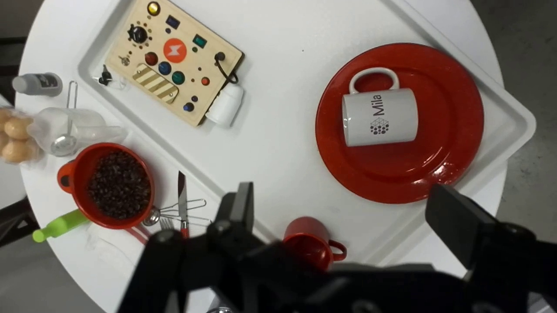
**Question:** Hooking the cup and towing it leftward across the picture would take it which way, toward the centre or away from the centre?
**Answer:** toward the centre

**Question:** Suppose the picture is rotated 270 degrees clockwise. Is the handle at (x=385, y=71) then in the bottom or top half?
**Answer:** top

